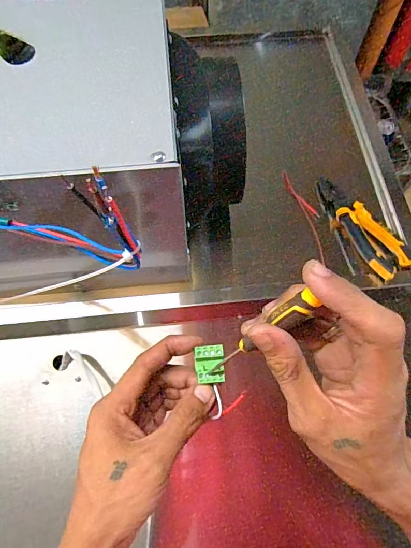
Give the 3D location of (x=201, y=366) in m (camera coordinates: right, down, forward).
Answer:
(-0.003, 0.074, 0.304)

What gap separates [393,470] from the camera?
0.231 m

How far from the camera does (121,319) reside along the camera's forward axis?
0.544m

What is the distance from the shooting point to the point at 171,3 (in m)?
1.120

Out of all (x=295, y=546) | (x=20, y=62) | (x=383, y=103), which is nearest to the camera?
(x=20, y=62)

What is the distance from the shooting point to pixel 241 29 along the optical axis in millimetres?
1027

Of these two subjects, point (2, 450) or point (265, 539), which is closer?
point (2, 450)

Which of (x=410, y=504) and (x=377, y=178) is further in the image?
(x=377, y=178)

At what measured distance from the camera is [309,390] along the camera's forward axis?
22.9cm

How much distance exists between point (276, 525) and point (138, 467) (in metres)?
0.523

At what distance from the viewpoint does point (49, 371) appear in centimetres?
48.4

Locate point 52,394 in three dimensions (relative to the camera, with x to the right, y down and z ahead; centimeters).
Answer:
(-19.2, 15.1, 48.0)

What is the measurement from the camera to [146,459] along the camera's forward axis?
259 millimetres

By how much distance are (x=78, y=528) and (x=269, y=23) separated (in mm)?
1170

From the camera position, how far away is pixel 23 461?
1.537 ft

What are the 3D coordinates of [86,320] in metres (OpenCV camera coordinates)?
(-0.161, 0.063, 0.518)

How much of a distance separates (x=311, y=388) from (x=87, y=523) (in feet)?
0.557

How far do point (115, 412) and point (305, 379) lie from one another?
0.455ft

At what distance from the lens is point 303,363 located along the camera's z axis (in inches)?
8.99

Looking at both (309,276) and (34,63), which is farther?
(34,63)

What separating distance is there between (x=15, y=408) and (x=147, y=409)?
0.253 metres

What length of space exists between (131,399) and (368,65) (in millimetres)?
1363

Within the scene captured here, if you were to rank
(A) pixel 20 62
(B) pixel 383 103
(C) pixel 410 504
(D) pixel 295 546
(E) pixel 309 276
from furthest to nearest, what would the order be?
(B) pixel 383 103 → (D) pixel 295 546 → (A) pixel 20 62 → (C) pixel 410 504 → (E) pixel 309 276
